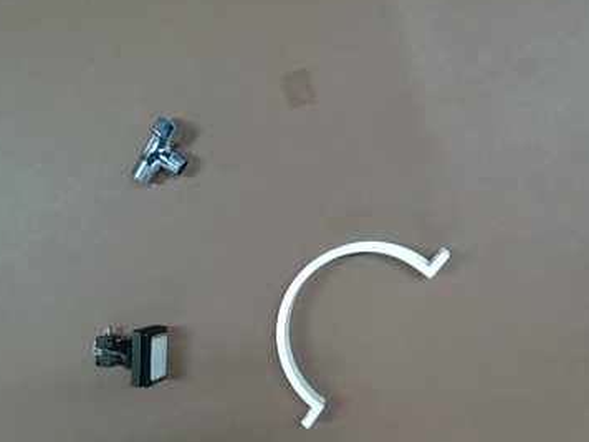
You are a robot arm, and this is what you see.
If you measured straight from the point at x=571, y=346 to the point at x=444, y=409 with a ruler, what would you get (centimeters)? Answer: 12.7
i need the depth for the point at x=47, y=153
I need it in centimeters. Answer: 60.3
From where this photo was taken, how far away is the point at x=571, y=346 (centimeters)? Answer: 53.7
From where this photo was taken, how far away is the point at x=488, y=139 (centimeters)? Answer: 54.5
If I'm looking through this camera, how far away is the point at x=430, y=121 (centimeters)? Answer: 55.3
